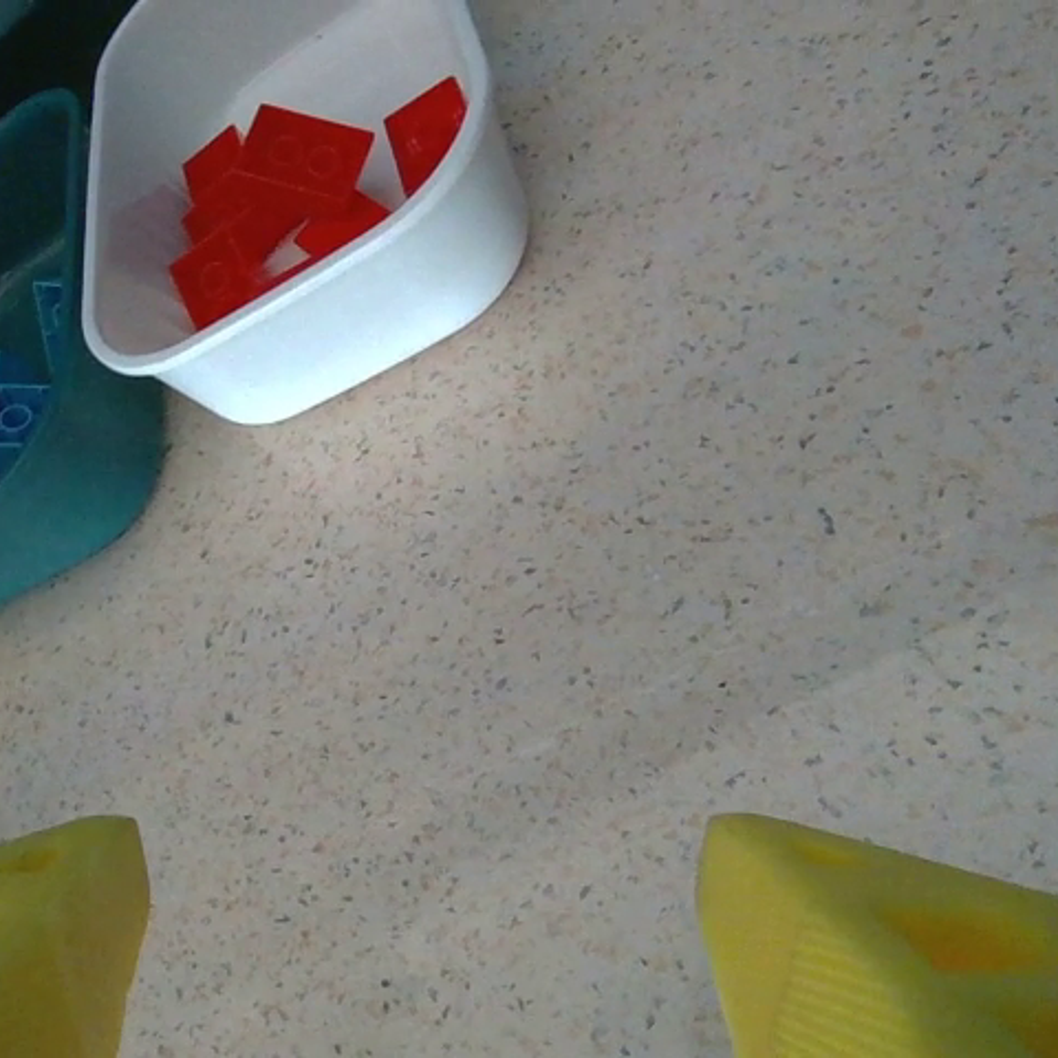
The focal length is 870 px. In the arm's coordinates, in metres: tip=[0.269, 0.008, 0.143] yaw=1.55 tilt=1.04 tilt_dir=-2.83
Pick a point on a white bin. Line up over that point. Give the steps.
White bin: pixel (190, 67)
Spot straight below the gripper: (706, 930)
Error right in the image ≈ -0.166 m
Error up in the image ≈ 0.381 m
Image right, in the arm's axes = (cos(yaw), sin(yaw)) = (cos(1.55), sin(1.55)) = (0.021, 1.000)
Image up, in the arm's axes = (-sin(yaw), cos(yaw)) = (-1.000, 0.021)
Move = error right × image right + error up × image up = -0.166 × (0.021, 1.000) + 0.381 × (-1.000, 0.021) = (-0.384, -0.158) m
Goal = tip + move = (0.269, 0.008) + (-0.384, -0.158) = (-0.115, -0.150) m
Distance to move = √((-0.384)² + (-0.158)²) = 0.415 m
Lined up to begin with (within 0.02 m)? 0.415 ≥ 0.02, so no
